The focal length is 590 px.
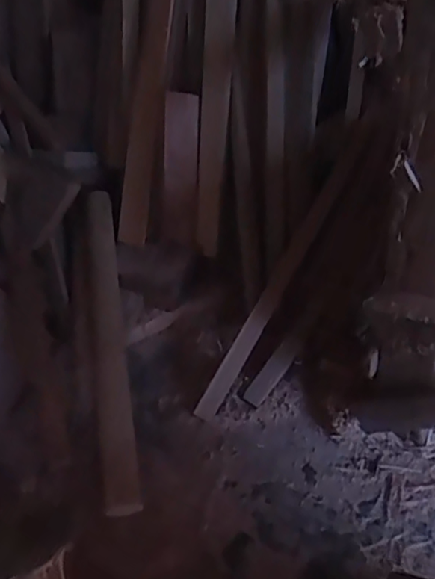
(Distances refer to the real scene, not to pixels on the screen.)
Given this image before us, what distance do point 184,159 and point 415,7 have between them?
0.586 meters

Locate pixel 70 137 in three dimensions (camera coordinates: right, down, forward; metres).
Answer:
(-0.295, -0.306, 1.195)

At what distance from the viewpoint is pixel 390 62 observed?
543mm

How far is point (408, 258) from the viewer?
653 millimetres

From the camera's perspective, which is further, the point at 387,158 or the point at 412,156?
the point at 387,158

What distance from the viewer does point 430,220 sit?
60.3 cm

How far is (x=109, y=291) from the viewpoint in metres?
1.032

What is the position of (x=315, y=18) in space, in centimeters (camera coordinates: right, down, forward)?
(13.9, -38.6, 83.3)

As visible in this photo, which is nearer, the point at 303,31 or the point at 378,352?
the point at 378,352

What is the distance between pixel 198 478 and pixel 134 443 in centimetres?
10.4

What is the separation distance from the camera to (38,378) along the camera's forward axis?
92.0 cm

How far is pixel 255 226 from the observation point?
1045 millimetres

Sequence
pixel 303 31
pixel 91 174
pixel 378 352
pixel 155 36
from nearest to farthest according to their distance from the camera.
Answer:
pixel 378 352
pixel 303 31
pixel 155 36
pixel 91 174

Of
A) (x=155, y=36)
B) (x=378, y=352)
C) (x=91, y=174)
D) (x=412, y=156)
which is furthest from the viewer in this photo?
(x=91, y=174)

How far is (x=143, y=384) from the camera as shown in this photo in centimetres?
96.9

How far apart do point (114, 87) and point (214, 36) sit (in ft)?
0.764

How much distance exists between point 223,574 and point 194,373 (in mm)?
330

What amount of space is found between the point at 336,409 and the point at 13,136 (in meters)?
0.842

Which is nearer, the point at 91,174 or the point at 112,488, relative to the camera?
the point at 112,488

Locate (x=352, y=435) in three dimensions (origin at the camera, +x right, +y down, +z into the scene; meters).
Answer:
(0.191, 0.207, 0.843)

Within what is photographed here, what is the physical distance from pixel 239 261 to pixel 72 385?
0.351 meters

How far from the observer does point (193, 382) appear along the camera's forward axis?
37.94 inches

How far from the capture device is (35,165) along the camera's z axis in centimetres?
115.5
